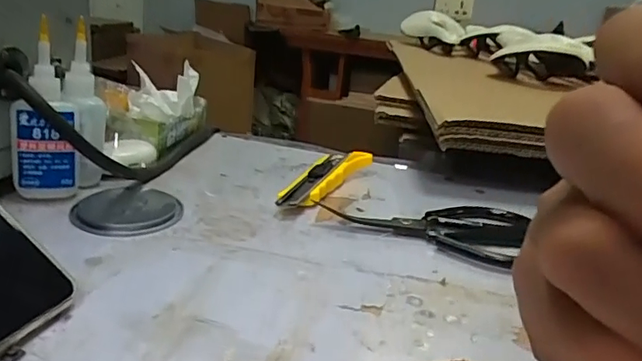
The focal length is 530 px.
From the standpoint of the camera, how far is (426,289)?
1.157 ft

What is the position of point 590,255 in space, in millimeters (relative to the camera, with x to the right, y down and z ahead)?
(58, 16, 114)

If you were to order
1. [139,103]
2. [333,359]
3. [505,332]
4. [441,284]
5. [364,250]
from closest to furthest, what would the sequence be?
1. [333,359]
2. [505,332]
3. [441,284]
4. [364,250]
5. [139,103]

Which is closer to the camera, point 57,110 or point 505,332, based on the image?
point 505,332

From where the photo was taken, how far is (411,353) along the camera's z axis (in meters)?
0.29

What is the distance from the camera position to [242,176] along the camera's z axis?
20.51 inches

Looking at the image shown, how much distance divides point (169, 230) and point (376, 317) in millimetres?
170

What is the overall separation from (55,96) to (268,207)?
19.2 centimetres

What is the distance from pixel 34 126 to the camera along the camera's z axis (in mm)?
405

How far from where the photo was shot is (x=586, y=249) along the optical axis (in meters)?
0.11

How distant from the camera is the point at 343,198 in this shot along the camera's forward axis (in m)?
0.49

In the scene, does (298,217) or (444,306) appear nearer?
(444,306)

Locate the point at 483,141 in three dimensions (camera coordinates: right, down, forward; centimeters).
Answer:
(15.2, -3.7, 49.9)

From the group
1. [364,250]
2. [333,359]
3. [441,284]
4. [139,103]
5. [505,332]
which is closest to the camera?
[333,359]

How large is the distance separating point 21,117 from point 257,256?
0.690ft

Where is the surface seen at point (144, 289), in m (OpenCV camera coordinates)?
(-0.107, 0.066, 0.322)

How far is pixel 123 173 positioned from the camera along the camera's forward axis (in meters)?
0.45

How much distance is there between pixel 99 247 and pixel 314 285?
0.496ft

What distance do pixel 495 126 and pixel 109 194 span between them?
13.59 inches

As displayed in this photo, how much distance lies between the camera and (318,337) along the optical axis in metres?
0.29

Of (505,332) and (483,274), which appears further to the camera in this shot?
(483,274)

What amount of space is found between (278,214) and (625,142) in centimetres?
34.1

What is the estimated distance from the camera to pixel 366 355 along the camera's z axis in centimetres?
28.4
